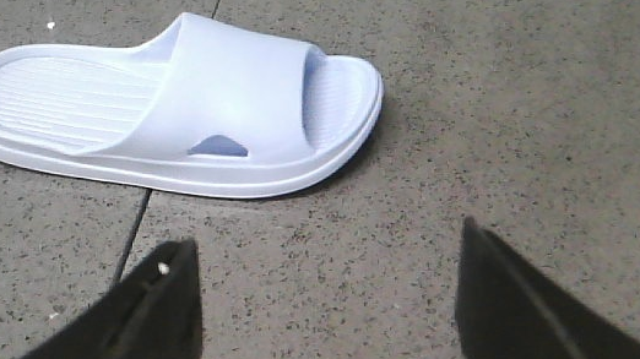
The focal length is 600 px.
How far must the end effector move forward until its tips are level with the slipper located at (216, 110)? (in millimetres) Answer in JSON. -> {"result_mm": 198}
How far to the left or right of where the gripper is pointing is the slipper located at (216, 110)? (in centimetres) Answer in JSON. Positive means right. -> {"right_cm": -5.6}
